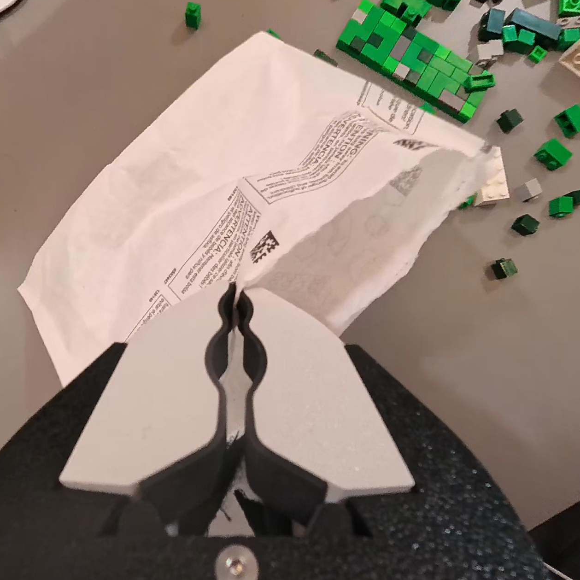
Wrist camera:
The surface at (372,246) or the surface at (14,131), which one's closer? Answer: the surface at (372,246)
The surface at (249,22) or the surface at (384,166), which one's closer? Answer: the surface at (384,166)
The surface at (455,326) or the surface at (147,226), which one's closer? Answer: the surface at (147,226)
